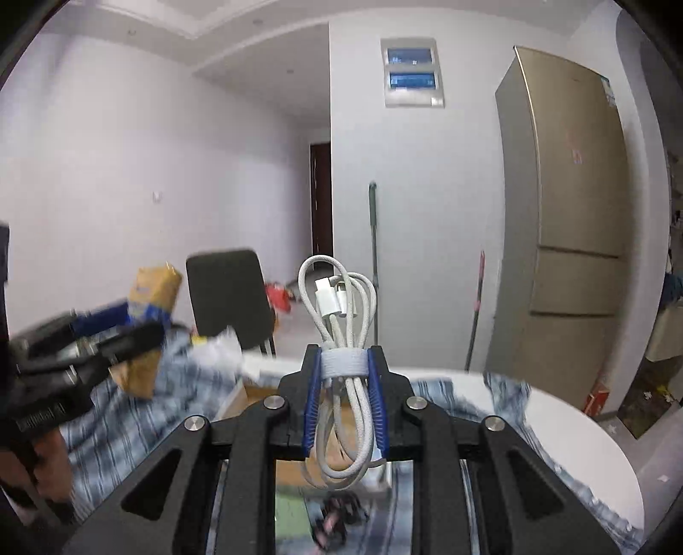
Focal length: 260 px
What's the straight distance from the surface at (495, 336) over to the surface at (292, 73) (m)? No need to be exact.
2.74 m

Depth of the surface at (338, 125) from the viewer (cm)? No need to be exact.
129 cm

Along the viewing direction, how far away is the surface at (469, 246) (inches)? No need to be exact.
50 in

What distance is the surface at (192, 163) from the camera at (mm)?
1771 mm

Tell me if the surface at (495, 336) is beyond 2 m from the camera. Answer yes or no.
No

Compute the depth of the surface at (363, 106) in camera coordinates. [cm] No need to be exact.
122 cm

